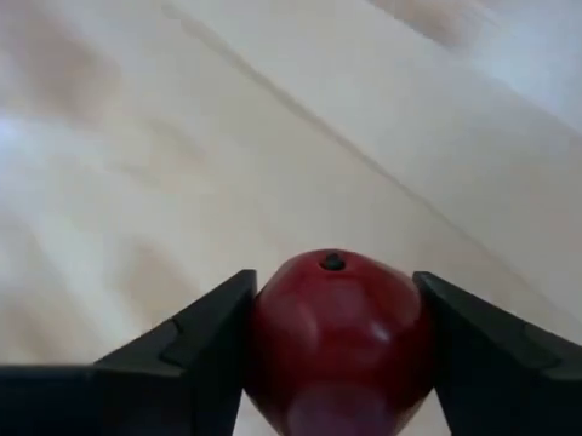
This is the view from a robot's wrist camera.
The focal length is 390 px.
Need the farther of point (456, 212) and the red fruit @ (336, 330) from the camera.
point (456, 212)
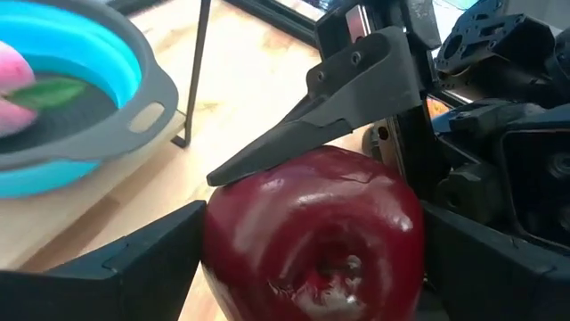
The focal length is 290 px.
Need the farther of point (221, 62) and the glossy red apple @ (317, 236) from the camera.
point (221, 62)
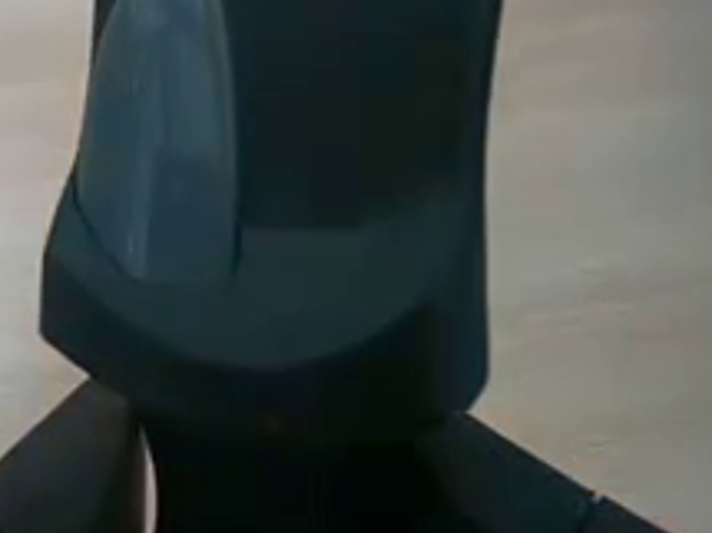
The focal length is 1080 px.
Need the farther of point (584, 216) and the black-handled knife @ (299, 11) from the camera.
point (584, 216)
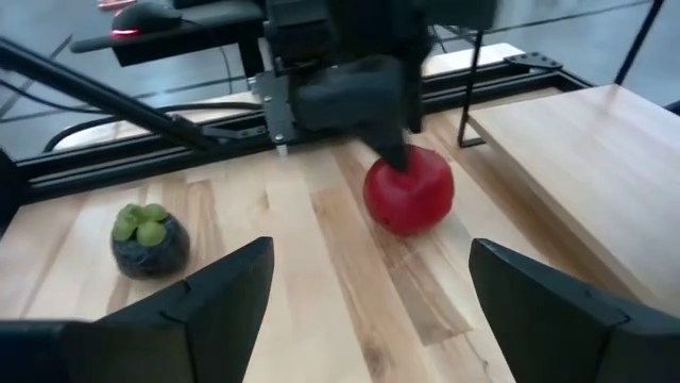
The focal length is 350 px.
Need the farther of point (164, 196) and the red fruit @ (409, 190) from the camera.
point (164, 196)
